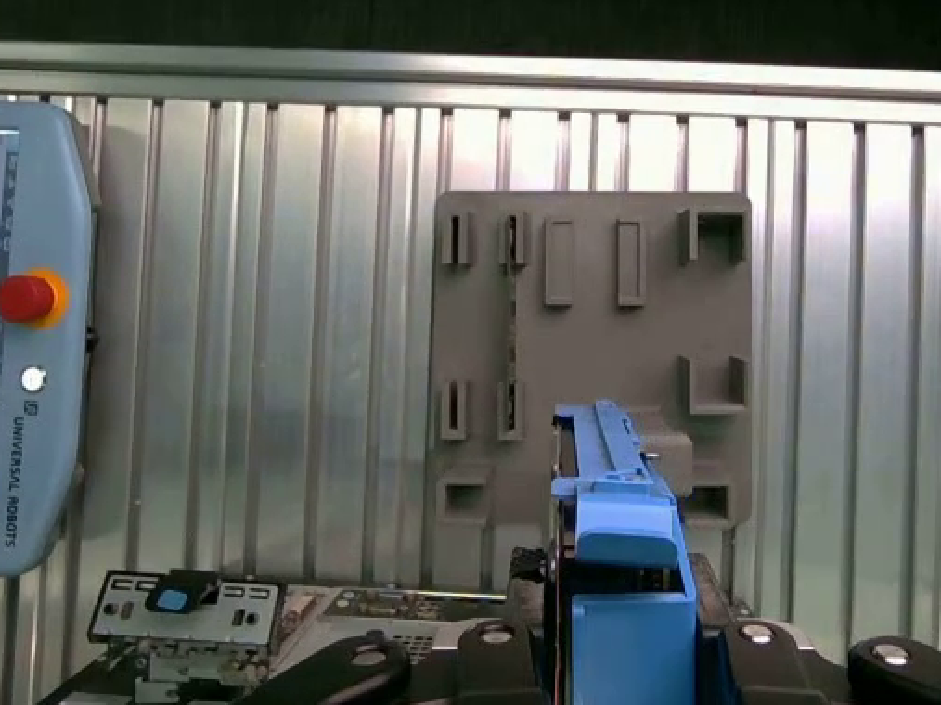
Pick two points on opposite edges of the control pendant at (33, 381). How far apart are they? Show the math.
Physical size: about 28.8 cm
Edge pixels: (33, 102), (33, 568)
Size in the image = 568 - 102 = 466 px
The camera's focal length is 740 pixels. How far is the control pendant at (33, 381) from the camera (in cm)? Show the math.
Depth = focal length * physical size / size in the image = 740 * 28.8 / 466 = 45.7 cm
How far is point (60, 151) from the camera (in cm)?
45.2
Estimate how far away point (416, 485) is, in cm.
48.7
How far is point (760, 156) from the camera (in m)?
0.491
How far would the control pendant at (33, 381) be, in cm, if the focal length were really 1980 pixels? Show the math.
Depth = focal length * physical size / size in the image = 1980 * 28.8 / 466 = 122.4 cm
